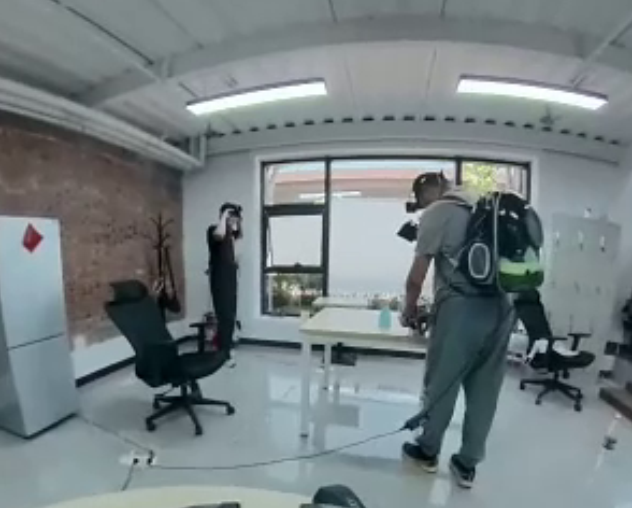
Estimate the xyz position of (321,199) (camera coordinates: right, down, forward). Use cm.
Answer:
(7.5, -72.8, 442.1)

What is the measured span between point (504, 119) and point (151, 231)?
4.334 metres

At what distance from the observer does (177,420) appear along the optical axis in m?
1.944

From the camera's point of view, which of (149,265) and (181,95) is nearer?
(181,95)

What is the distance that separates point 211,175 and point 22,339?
10.946 feet

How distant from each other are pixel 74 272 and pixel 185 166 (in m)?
2.175

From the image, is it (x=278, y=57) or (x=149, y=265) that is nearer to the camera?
(x=278, y=57)

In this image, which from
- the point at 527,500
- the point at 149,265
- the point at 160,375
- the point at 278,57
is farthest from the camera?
the point at 149,265

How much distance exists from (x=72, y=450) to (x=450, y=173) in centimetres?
479.2

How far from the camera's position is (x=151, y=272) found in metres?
3.676

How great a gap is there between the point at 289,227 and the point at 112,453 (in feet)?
11.607

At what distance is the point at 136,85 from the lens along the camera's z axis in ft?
8.065

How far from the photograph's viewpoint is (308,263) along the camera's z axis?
4.473m

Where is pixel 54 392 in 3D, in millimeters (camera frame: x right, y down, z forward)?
(-1817, 867, 1659)

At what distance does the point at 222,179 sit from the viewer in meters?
4.410

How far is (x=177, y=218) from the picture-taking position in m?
4.293

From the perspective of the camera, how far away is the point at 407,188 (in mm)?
4275

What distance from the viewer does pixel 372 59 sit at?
271.6cm

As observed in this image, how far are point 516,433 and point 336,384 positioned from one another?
1592 millimetres

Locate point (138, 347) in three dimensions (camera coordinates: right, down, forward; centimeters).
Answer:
(-120.0, 58.8, 191.2)

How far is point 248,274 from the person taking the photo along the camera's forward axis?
4.375 meters

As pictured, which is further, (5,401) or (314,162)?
(314,162)

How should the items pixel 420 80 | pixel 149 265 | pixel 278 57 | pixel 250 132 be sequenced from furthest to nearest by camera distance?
pixel 250 132 → pixel 149 265 → pixel 420 80 → pixel 278 57
